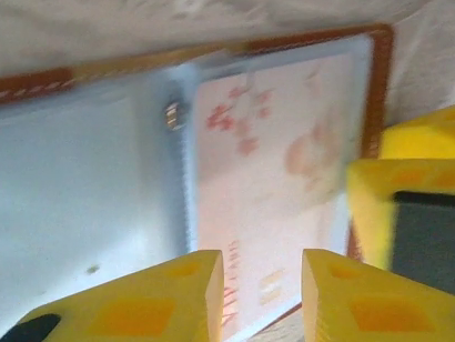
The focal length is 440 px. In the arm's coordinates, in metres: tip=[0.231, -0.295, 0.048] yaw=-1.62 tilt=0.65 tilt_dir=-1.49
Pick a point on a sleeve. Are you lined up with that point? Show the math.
Sleeve: pixel (274, 142)
Going straight down, the gripper lands at: (195, 210)
Gap right in the image ≈ 0.026 m
Gap up in the image ≈ 0.012 m
Image right, in the arm's axes = (cos(yaw), sin(yaw)) = (cos(-1.62), sin(-1.62)) = (-0.049, -0.999)
Image up, in the arm's axes = (-sin(yaw), cos(yaw)) = (0.999, -0.049)
Move = gap right * image right + gap up * image up = 0.026 * (-0.049, -0.999) + 0.012 * (0.999, -0.049) = (0.011, -0.027) m
Target = tip + move = (0.231, -0.295) + (0.011, -0.027) = (0.242, -0.322) m
Distance to move = sqrt(0.011^2 + (-0.027)^2) = 0.029 m
Lined up (within 0.02 m)? 0.029 >= 0.02, so no
